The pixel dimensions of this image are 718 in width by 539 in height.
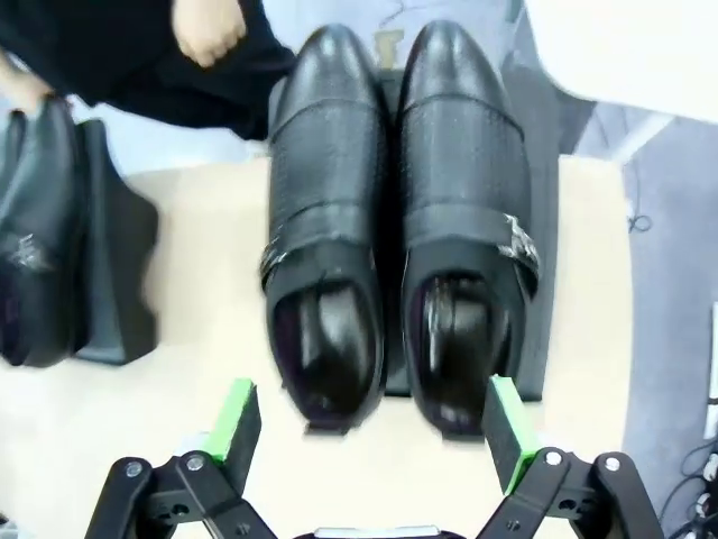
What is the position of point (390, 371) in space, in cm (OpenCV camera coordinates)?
(2.3, 7.0, 30.1)

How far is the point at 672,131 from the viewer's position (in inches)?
42.70

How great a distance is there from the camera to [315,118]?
0.225m

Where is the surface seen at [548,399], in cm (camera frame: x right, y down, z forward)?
(17.5, 11.3, 33.8)

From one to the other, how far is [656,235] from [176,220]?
4.423ft

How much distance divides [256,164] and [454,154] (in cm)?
25.9

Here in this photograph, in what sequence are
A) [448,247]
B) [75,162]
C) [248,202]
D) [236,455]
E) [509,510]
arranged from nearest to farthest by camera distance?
1. [509,510]
2. [236,455]
3. [448,247]
4. [75,162]
5. [248,202]

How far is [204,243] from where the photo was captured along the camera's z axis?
0.409 meters

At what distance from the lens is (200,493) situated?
0.266 ft

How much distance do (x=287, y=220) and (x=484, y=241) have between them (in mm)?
106

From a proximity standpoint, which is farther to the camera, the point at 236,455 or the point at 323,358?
the point at 323,358

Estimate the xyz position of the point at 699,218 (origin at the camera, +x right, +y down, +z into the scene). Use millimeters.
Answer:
(1183, -208, 1047)

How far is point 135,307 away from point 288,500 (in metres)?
0.255

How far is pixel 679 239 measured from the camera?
105.7 cm

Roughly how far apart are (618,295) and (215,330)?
0.404 m

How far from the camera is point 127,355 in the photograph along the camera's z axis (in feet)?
1.160

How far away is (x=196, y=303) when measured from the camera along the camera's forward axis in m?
0.405

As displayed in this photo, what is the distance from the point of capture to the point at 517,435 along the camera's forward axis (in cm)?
10.1

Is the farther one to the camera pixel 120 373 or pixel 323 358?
pixel 120 373

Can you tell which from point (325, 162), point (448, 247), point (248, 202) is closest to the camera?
point (448, 247)

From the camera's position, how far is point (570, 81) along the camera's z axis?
36.7 cm

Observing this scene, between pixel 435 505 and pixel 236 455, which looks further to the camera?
pixel 435 505

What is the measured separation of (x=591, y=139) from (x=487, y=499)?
3.928 feet
